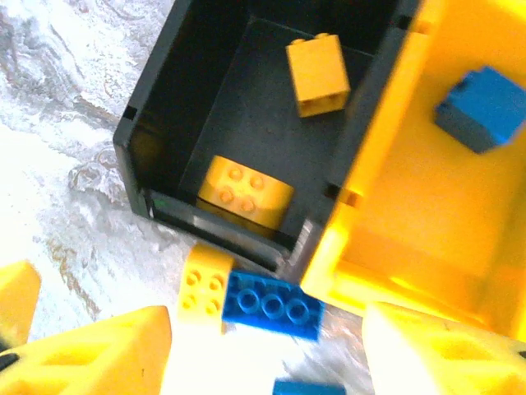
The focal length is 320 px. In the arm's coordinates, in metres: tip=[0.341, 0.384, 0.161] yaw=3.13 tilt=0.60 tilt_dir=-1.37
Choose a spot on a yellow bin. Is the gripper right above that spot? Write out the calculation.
Yellow bin: at (411, 189)
Going straight down, the gripper lands at: (291, 281)
Offset right in the picture ≈ 0.082 m
Offset up in the picture ≈ 0.057 m
Picture right, in the arm's axes = (cos(yaw), sin(yaw)) = (cos(3.13), sin(3.13)) = (-1.000, 0.012)
Picture up, in the arm's axes = (-sin(yaw), cos(yaw)) = (-0.012, -1.000)
Move = offset right × picture right + offset up × picture up = 0.082 × (-1.000, 0.012) + 0.057 × (-0.012, -1.000) = (-0.083, -0.056) m
Goal = tip + move = (0.341, 0.384) + (-0.083, -0.056) = (0.258, 0.328) m
Distance to move = √((-0.083)² + (-0.056)²) = 0.100 m
Lined up (within 0.02 m)? 0.100 ≥ 0.02, so no
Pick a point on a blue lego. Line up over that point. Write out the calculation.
Blue lego: at (485, 108)
Going straight down, the gripper lands at: (291, 281)
Offset right in the picture ≈ 0.118 m
Offset up in the picture ≈ 0.098 m
Picture right, in the arm's axes = (cos(yaw), sin(yaw)) = (cos(3.13), sin(3.13)) = (-1.000, 0.012)
Picture up, in the arm's axes = (-sin(yaw), cos(yaw)) = (-0.012, -1.000)
Move = offset right × picture right + offset up × picture up = 0.118 × (-1.000, 0.012) + 0.098 × (-0.012, -1.000) = (-0.119, -0.097) m
Goal = tip + move = (0.341, 0.384) + (-0.119, -0.097) = (0.222, 0.287) m
Distance to move = √((-0.119)² + (-0.097)²) = 0.154 m
Lined up before moving (within 0.02 m)? 0.154 ≥ 0.02, so no
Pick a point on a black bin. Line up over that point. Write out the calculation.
Black bin: at (152, 115)
Going straight down, the gripper lands at: (291, 281)
Offset right in the picture ≈ -0.071 m
Offset up in the picture ≈ 0.094 m
Picture right, in the arm's axes = (cos(yaw), sin(yaw)) = (cos(3.13), sin(3.13)) = (-1.000, 0.012)
Picture up, in the arm's axes = (-sin(yaw), cos(yaw)) = (-0.012, -1.000)
Move = offset right × picture right + offset up × picture up = -0.071 × (-1.000, 0.012) + 0.094 × (-0.012, -1.000) = (0.070, -0.095) m
Goal = tip + move = (0.341, 0.384) + (0.070, -0.095) = (0.411, 0.289) m
Distance to move = √(0.070² + (-0.095)²) = 0.118 m
Lined up before moving (within 0.02 m)? 0.118 ≥ 0.02, so no
